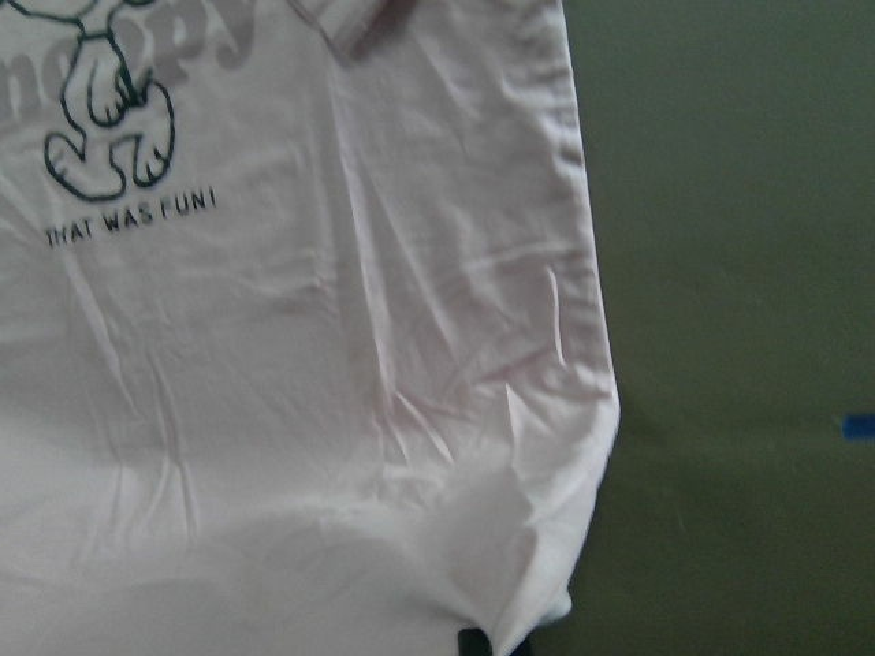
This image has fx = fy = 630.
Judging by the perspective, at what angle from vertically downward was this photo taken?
Approx. 14°.
